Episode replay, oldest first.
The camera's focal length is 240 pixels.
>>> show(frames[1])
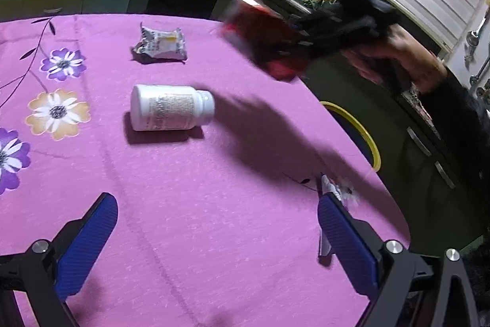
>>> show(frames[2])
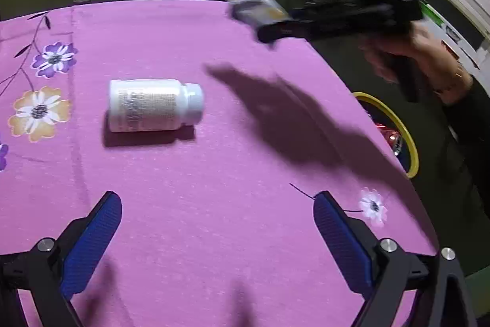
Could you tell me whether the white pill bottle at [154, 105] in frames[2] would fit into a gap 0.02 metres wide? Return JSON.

{"value": false}

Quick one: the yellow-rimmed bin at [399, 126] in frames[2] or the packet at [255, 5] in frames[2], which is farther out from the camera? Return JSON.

{"value": "yellow-rimmed bin"}

